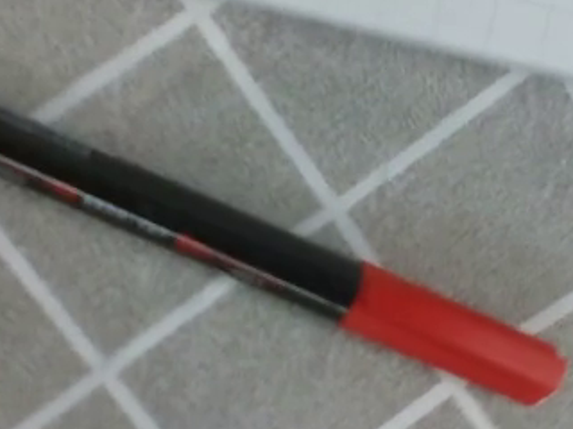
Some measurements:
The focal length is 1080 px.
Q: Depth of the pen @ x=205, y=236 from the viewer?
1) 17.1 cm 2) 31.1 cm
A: 1
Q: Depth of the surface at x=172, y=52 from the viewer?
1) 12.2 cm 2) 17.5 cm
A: 2
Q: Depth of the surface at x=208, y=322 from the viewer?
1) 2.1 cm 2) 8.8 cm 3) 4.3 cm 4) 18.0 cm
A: 4
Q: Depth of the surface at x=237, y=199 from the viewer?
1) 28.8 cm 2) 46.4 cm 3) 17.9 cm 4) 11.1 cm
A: 3
